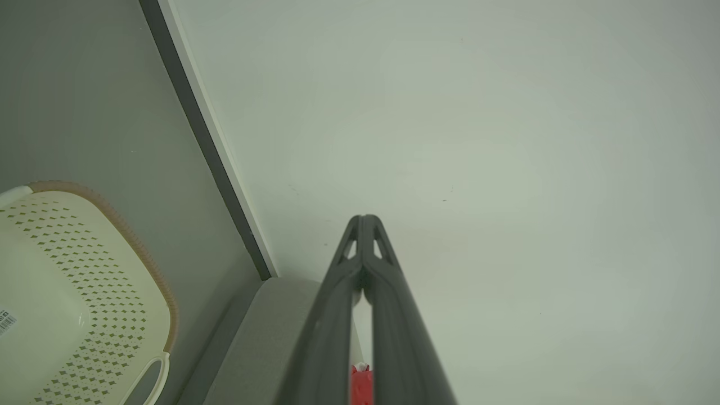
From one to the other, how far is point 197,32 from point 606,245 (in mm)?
1052

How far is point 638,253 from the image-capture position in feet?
2.223

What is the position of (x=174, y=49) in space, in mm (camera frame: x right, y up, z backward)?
(-369, 292, -528)

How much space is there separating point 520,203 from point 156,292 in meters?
0.746

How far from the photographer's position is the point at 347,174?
660 millimetres

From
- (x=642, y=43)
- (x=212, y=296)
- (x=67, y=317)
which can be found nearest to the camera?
(x=67, y=317)

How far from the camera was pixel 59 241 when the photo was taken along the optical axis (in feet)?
1.103

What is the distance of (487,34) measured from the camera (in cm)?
48.0

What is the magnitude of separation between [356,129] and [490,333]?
2.816 ft

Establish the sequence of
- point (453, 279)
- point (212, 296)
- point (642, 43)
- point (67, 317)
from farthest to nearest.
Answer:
1. point (453, 279)
2. point (212, 296)
3. point (642, 43)
4. point (67, 317)

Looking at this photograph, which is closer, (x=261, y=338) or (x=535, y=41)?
(x=535, y=41)

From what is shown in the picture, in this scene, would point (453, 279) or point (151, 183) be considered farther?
point (453, 279)

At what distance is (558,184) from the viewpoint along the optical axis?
615mm

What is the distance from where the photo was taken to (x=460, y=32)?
48.3 cm

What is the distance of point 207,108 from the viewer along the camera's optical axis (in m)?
0.591

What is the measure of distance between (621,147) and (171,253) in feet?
3.183

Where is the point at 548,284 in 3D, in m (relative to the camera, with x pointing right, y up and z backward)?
(0.547, -0.256, -0.783)

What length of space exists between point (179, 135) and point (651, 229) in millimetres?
1132

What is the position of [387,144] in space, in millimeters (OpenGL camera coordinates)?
(61, 115, -611)

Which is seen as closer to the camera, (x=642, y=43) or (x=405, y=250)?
(x=642, y=43)

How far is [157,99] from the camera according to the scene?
0.543 metres

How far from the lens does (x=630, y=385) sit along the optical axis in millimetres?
1001

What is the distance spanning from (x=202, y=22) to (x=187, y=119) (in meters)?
0.218
